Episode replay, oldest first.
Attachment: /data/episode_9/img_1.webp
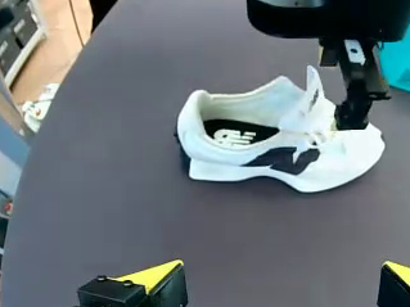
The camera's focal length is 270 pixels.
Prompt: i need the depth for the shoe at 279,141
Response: 29.5 centimeters

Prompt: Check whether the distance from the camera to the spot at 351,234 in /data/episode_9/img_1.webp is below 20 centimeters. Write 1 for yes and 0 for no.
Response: 0

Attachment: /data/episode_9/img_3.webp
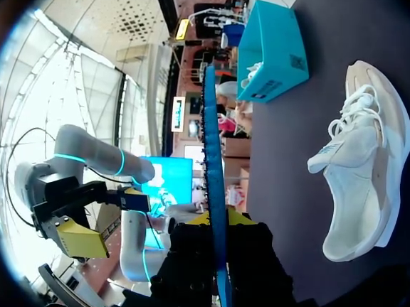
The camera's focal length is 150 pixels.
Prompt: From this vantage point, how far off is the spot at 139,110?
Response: 573.1 centimeters

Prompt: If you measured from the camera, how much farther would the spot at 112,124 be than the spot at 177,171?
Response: 341.7 centimeters

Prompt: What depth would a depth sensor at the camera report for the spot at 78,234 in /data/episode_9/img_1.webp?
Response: 35.5 centimeters

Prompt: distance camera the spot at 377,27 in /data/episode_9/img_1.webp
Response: 13.8 centimeters

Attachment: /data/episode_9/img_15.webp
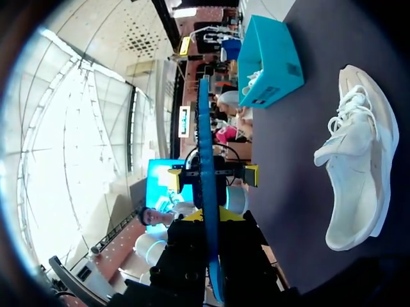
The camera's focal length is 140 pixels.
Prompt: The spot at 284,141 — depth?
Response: 45.7 centimeters

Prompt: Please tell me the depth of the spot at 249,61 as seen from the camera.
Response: 60.6 centimeters

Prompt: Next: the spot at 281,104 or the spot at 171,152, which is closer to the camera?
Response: the spot at 281,104

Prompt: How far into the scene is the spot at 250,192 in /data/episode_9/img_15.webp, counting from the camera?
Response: 89.1 centimeters

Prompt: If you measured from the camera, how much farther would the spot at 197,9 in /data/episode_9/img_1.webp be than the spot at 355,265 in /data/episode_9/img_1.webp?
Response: 25.5 centimeters

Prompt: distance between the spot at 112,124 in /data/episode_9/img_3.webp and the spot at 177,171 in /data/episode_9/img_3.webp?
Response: 493.6 centimeters

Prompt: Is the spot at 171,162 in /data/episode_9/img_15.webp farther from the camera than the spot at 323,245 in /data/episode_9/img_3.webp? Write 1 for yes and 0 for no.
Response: 1

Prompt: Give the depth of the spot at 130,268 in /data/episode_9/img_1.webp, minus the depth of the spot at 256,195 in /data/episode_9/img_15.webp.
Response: -45.2 centimeters

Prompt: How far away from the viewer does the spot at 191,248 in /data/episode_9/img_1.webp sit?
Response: 33.7 centimeters

